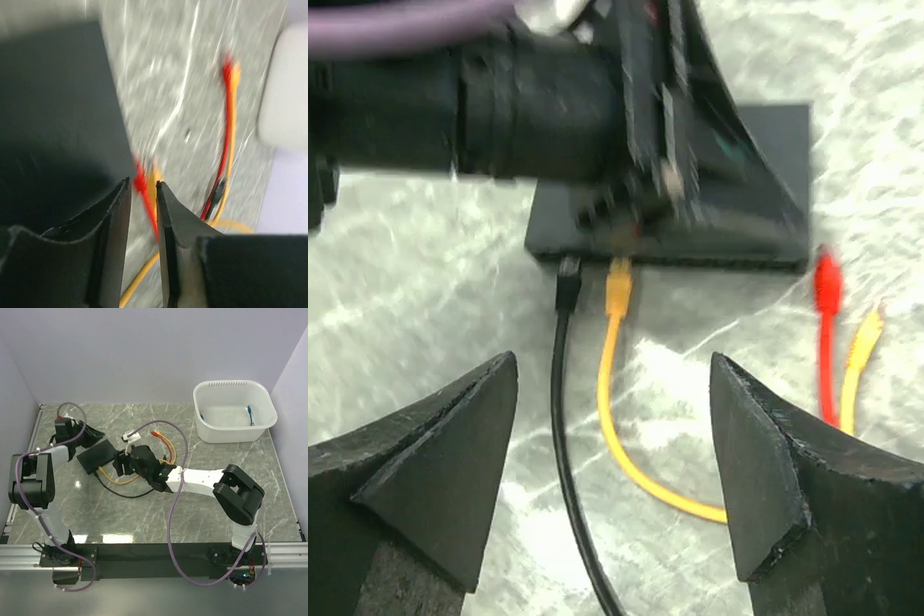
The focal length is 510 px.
Operator: Work out how far the gripper fingertips are from the black switch box @ 785,148. Measure in centimetres. Return JSON.
Robot: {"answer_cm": 19.6}
Operator: How far do I need to slide sideways to line up with the loose red plug @ 826,279 in centimetres? Return JSON. Positive means left.
Robot: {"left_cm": -10.8}
Operator: How far forward until the jaws are level with the black plug @ 569,276 in centimetres? Return JSON.
Robot: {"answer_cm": 11.3}
Operator: from the fingertips, is the yellow plug @ 619,284 under 8 cm away
Return JSON.
Robot: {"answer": false}
